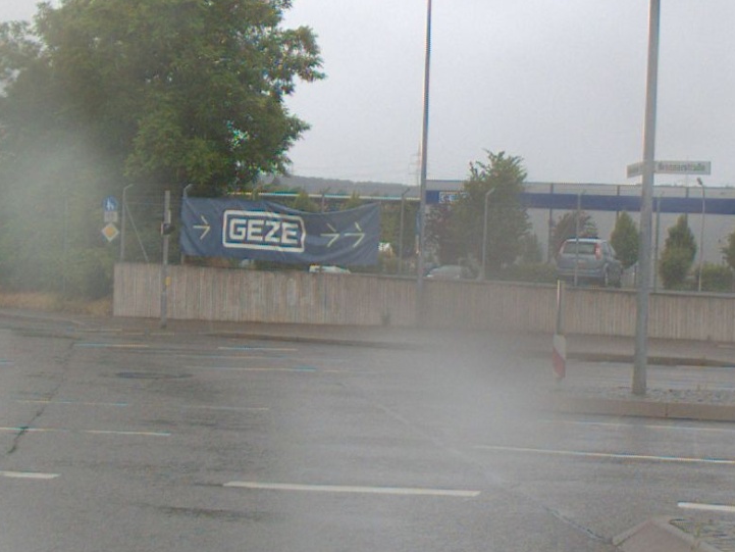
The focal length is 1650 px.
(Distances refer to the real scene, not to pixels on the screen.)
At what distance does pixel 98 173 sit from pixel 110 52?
4.77 metres

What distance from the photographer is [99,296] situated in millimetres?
52969

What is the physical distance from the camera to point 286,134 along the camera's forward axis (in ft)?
161

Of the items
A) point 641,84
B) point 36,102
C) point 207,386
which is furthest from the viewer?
point 36,102

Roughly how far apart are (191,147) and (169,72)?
6.27 meters

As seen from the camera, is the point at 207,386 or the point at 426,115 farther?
the point at 426,115

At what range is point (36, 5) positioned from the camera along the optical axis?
2239 inches

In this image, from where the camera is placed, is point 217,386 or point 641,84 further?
point 217,386

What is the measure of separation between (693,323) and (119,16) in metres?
21.0

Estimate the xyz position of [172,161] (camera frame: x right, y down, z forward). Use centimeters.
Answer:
(-617, -345, 5179)

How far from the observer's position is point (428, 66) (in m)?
39.4

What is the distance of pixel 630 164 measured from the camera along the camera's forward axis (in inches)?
825

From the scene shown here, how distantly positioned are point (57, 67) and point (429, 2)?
16.7 m

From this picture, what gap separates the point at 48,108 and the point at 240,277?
65.5 feet

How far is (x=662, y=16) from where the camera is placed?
65.7 feet

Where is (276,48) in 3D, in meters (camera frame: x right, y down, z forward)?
(-2.77, -6.60, 49.86)

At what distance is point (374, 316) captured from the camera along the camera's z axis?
134 ft

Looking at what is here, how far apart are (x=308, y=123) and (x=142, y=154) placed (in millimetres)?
4996

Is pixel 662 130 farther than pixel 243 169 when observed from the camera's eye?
No

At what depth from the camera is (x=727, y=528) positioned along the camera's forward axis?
9.04 metres

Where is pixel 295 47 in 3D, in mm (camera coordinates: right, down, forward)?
(-2208, -6650, 50250)

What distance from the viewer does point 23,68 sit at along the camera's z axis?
5850cm

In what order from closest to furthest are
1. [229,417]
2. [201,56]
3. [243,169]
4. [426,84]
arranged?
[229,417] < [426,84] < [201,56] < [243,169]
